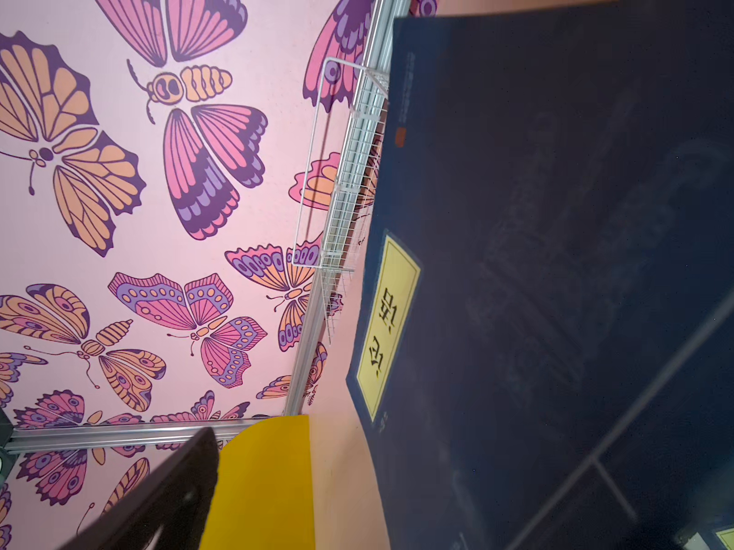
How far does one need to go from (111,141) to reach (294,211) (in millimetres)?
223

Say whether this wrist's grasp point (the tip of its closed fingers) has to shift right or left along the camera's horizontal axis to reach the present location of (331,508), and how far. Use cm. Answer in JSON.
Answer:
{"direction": "left", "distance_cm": 3.7}

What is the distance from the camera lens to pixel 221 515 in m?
0.36

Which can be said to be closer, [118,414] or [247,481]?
[247,481]

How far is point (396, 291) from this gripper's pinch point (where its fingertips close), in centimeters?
6.5

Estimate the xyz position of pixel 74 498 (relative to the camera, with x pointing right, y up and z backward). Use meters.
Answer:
(-0.582, -0.416, -0.627)

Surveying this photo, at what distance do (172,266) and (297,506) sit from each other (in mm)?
365

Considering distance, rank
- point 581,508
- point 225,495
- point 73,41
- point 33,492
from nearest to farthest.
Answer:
point 581,508, point 73,41, point 225,495, point 33,492

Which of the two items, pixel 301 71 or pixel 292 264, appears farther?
pixel 292 264

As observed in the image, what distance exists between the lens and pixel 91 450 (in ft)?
2.25

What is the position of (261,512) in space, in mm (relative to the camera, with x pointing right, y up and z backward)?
(-123, -259, -368)

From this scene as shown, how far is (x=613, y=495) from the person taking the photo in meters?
0.07

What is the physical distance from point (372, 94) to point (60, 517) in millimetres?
898

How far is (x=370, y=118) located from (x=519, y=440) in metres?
0.34

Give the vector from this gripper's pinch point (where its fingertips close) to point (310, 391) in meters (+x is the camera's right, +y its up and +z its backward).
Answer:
(-0.143, -0.222, -0.682)

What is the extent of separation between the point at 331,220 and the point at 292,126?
0.399ft

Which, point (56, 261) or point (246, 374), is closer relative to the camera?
point (56, 261)

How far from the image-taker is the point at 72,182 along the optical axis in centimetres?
38.3

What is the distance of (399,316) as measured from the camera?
143 mm

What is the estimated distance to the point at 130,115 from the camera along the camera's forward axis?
349 millimetres

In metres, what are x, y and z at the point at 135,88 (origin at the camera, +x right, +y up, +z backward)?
(-0.251, 0.189, -0.334)

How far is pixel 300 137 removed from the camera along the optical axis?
0.39 m

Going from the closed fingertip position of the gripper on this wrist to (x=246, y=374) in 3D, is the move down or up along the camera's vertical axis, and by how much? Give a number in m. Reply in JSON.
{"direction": "down", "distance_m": 0.154}

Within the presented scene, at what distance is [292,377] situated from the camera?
0.68 metres

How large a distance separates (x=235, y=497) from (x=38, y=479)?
22.83 inches

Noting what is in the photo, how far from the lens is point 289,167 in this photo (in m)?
0.42

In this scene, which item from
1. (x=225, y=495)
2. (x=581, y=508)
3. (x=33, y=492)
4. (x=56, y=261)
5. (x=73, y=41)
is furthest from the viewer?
(x=33, y=492)
